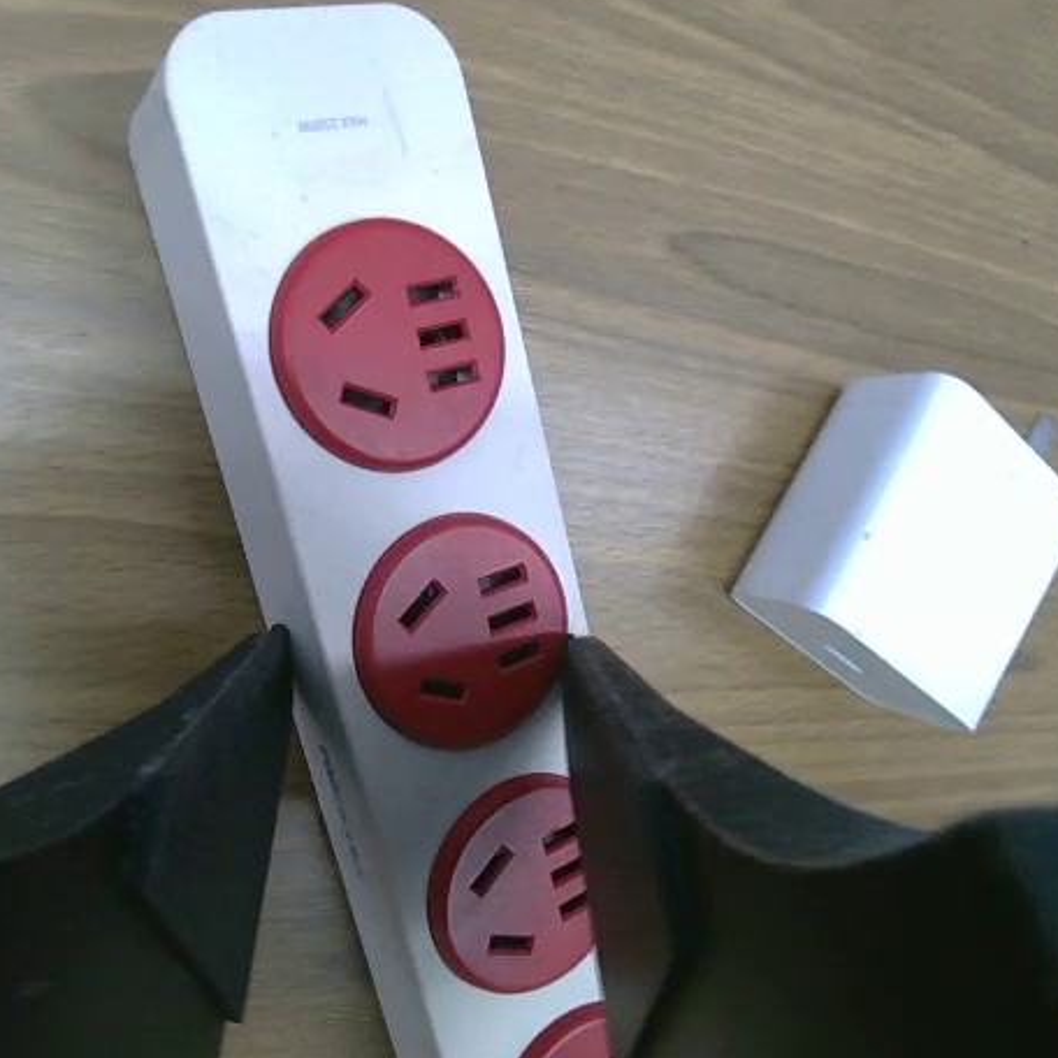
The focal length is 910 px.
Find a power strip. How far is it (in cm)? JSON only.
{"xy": [305, 135], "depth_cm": 12.0}
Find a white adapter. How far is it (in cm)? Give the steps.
Pixel: (912, 546)
Endpoints: (842, 680), (992, 407)
Span in the image = √((992 - 842)² + (680 - 407)²) = 311 px
True span ≈ 6.4 cm
Depth = focal length × true span / span in the image = 910 × 6.4 / 311 = 18.7 cm
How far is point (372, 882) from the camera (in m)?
0.145
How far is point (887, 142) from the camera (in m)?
0.202
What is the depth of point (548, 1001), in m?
0.151
